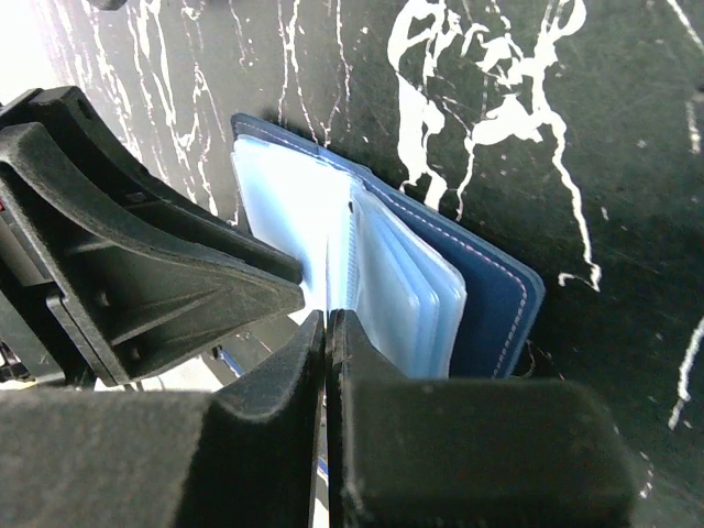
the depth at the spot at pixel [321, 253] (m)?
That's 0.187 m.
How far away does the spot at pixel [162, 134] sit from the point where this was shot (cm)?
It's 30.1 cm away.
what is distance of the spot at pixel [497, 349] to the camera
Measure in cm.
Maybe 11.9 cm.
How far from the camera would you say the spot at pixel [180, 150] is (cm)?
I'd estimate 28.5 cm.
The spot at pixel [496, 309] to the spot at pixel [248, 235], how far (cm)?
About 12.0 cm, straight-line.
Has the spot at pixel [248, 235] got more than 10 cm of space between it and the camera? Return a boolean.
true
